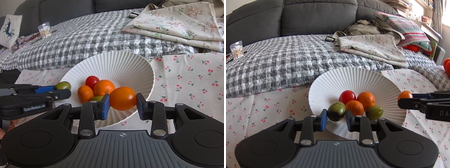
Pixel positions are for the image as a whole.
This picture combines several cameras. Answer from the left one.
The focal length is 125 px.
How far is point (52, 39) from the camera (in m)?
0.478
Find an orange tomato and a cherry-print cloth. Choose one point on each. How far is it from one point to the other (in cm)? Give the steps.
Orange tomato: pixel (123, 98), depth: about 12.6 cm
Cherry-print cloth: pixel (198, 81), depth: about 23.1 cm
Offset in the image plane: about 16.0 cm
Depth offset = 23.1 - 12.6 = 10.5 cm
Straight-line distance = sqrt(offset in the image plane^2 + depth offset^2) = sqrt(16.0^2 + 10.5^2) = 19.1 cm
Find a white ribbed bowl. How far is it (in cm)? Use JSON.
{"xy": [123, 64], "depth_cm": 30.2}
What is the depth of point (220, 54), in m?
0.249
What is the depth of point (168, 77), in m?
0.268
